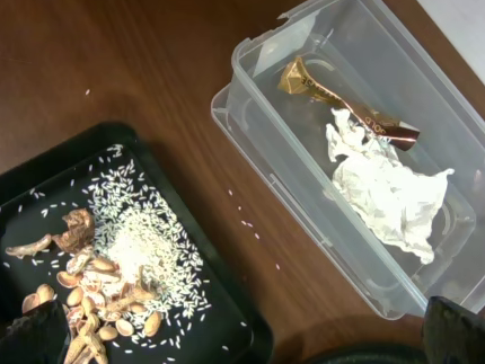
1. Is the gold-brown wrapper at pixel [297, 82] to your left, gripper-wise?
No
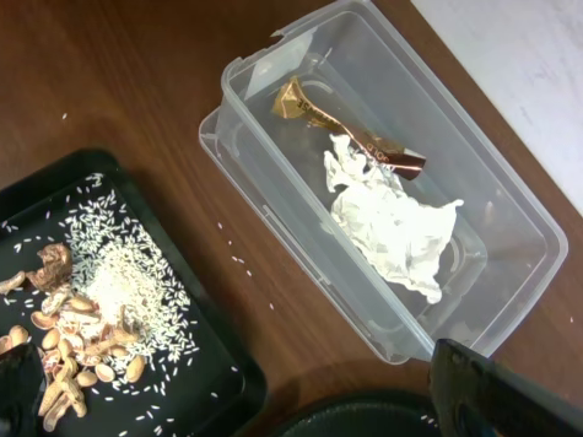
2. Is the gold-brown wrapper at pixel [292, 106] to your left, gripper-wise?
No
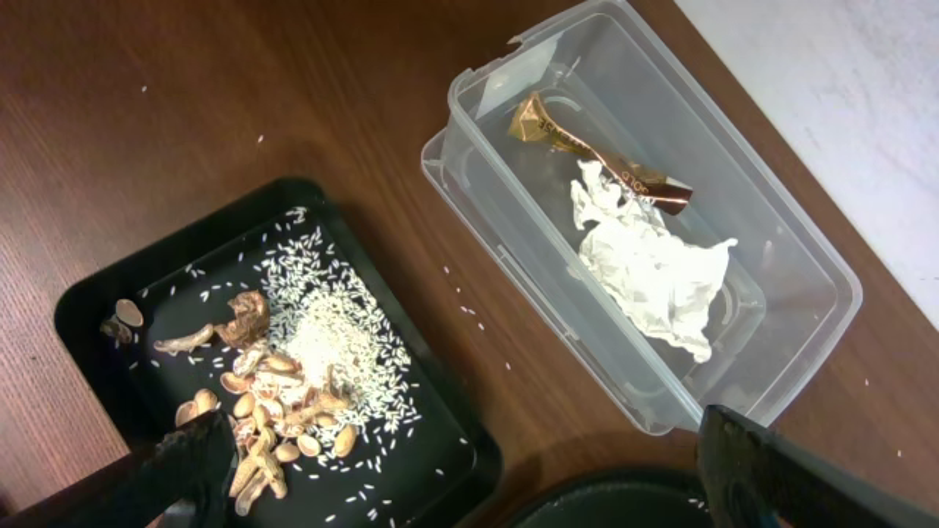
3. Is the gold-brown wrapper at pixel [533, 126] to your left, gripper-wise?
No
